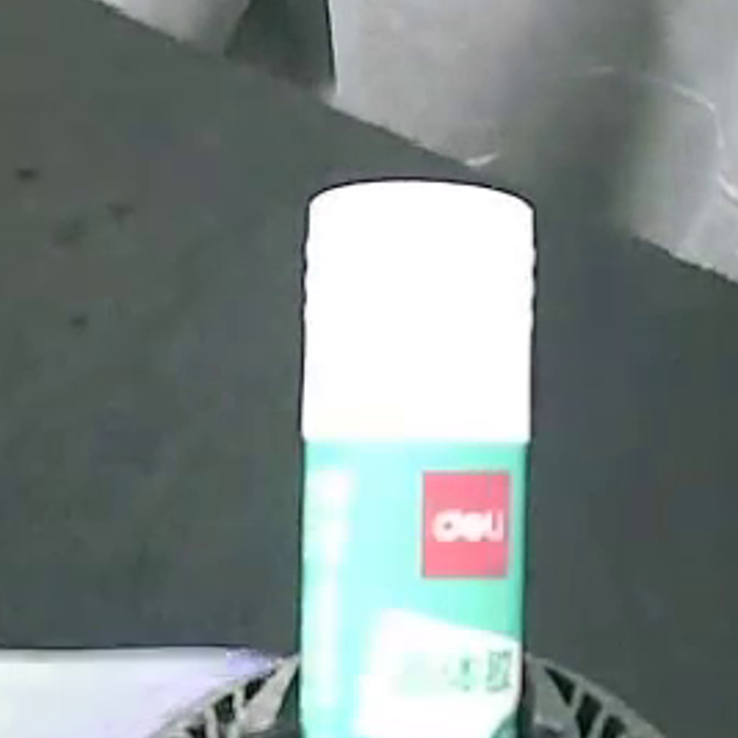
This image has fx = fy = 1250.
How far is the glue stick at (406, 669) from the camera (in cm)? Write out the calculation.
Real size ≈ 2.2 cm
Opposite edges: (299, 667), (520, 672)
Size in pixels = √((520 − 299)² + (672 − 667)²) = 221 px
Depth = focal length × real size ÷ size in pixels = 1250 × 2.2 ÷ 221 = 12.4 cm
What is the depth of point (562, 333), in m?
0.423
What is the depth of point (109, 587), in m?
0.378
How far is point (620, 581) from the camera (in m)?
0.379
